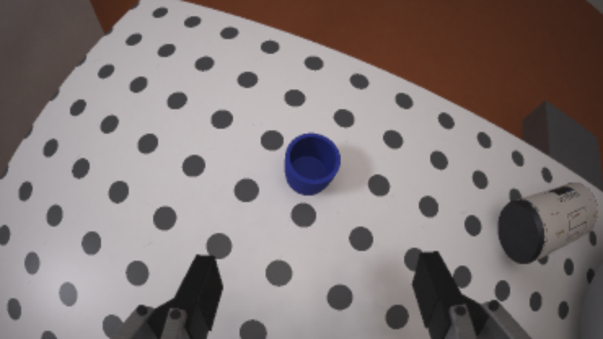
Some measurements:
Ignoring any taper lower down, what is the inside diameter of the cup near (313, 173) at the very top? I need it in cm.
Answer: 4 cm
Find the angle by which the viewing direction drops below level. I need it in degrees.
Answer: 66°
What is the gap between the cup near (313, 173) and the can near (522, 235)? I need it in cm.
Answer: 18 cm
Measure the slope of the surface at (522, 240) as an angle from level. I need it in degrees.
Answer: 90°
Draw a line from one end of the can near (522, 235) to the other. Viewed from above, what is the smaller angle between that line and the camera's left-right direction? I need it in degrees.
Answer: 10°
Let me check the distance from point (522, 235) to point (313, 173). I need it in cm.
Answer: 21 cm
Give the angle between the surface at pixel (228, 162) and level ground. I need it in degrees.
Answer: 0°
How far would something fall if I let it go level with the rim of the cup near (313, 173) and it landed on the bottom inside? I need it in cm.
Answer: 3 cm
